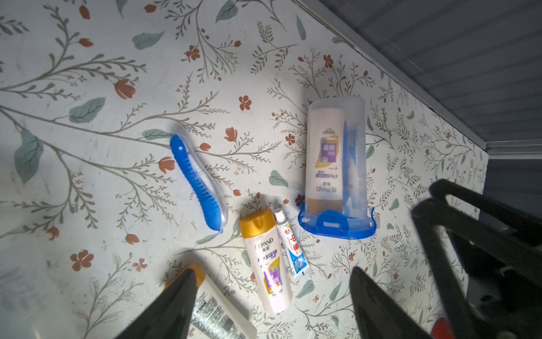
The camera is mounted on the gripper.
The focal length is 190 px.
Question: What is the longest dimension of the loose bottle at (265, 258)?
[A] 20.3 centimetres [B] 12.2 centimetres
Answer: [B] 12.2 centimetres

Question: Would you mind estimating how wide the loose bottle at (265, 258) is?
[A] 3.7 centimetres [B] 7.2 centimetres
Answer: [A] 3.7 centimetres

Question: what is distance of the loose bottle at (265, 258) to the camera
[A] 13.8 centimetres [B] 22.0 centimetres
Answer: [B] 22.0 centimetres

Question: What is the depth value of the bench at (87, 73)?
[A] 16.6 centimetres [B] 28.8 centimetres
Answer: [A] 16.6 centimetres

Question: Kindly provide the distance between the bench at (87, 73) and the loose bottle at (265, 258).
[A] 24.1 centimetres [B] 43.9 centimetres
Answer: [A] 24.1 centimetres

